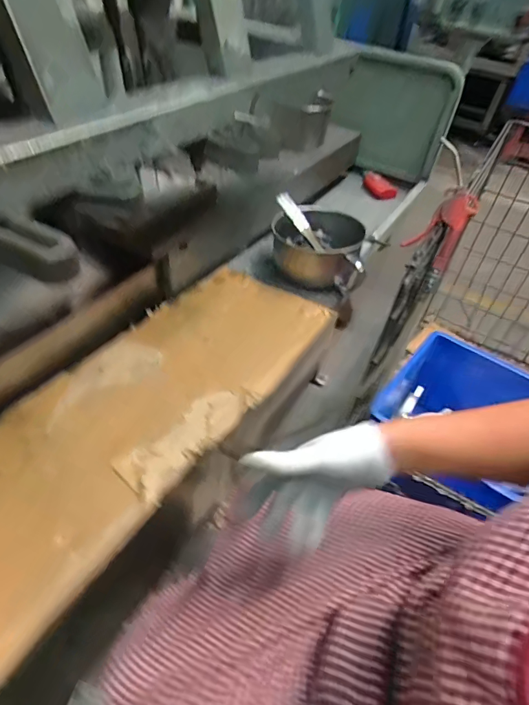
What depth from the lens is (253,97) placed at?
1.592ft

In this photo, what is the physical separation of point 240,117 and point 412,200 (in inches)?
33.82

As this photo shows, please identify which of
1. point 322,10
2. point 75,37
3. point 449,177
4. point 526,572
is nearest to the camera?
point 526,572

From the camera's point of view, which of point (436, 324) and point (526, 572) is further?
point (436, 324)

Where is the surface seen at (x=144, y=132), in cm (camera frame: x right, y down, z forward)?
(-10.6, -19.5, 37.8)

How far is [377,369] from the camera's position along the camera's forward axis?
0.76 m

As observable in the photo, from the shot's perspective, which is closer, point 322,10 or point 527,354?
point 322,10

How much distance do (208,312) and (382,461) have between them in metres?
0.34

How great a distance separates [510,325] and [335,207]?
0.90 meters

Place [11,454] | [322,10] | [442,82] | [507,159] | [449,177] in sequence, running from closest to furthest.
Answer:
[11,454] → [322,10] → [442,82] → [449,177] → [507,159]

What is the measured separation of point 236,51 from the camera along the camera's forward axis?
1.566 feet

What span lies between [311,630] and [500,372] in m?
1.08

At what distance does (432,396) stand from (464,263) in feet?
2.27

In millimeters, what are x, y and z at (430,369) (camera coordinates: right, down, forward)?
(492, 51, 1262)

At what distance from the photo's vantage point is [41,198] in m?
0.33

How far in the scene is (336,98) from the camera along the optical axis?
85.1 cm

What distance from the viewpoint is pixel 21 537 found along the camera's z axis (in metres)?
0.37

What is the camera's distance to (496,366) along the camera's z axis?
4.145 ft

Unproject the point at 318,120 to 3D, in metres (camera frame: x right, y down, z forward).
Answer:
(0.121, -0.520, 0.954)

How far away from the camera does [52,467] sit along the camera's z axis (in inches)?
16.65

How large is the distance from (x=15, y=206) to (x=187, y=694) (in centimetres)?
44.9

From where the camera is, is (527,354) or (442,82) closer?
(442,82)

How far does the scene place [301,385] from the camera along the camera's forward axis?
5.075ft
